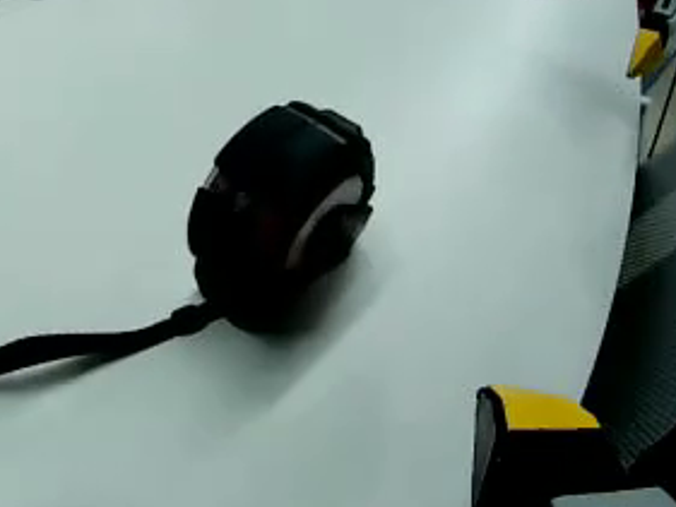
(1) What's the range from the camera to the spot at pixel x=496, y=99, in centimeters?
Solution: 43.8
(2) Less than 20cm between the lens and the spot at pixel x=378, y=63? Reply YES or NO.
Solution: NO
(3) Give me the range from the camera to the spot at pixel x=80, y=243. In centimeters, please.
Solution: 23.1
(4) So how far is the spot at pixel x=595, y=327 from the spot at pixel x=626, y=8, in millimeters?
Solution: 1028
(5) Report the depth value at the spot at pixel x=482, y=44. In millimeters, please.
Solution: 532
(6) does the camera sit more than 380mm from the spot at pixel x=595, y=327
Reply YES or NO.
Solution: NO
